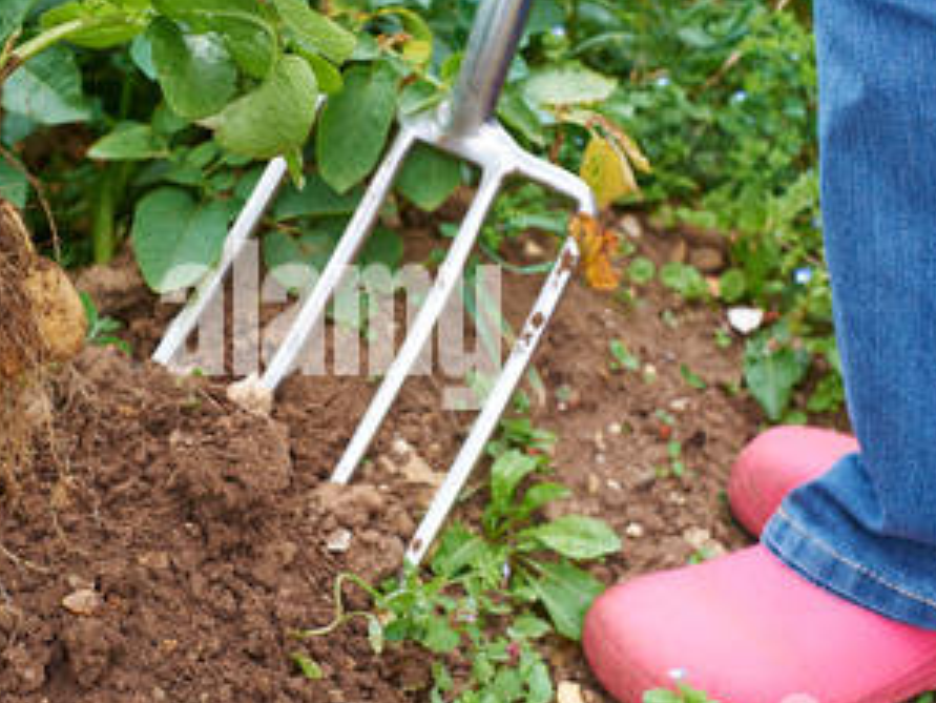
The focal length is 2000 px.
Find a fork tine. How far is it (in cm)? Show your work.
Position in the image: (493, 408)
Edges: (408, 569), (575, 244)
Apparent size = sqrt((575 - 408)^2 + (569 - 244)^2) = 365 px
True size ≈ 23.1 cm
Depth = focal length * true size / apparent size = 2000 * 23.1 / 365 = 126.6 cm
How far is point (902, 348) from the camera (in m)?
1.090
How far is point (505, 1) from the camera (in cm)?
125.9
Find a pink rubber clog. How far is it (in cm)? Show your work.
Position in the image: (780, 468)
Edges: (732, 505), (843, 433)
Apparent size = sqrt((843 - 732)^2 + (505 - 433)^2) = 132 px
True size ≈ 8.6 cm
Depth = focal length * true size / apparent size = 2000 * 8.6 / 132 = 130.3 cm
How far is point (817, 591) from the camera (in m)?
1.198
